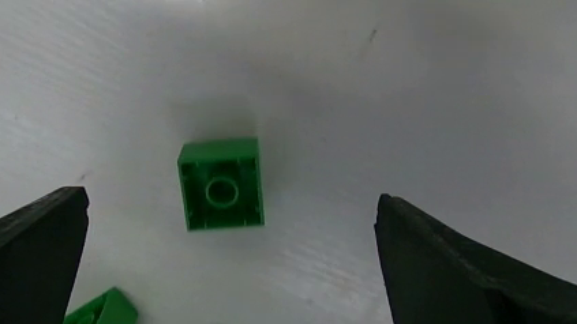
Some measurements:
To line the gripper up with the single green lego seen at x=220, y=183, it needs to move 6 mm to the left.
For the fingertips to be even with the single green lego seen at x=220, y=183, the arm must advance 42 mm.
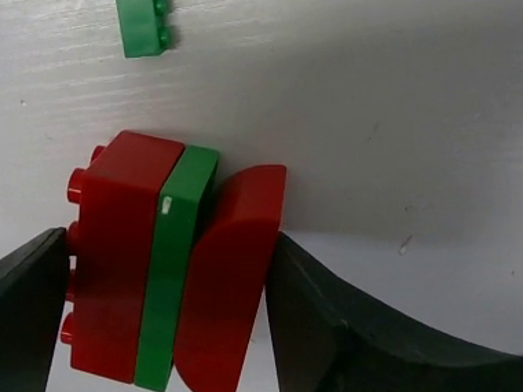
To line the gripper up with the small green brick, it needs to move 5 mm to the left.
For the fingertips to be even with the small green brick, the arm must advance 37 mm.
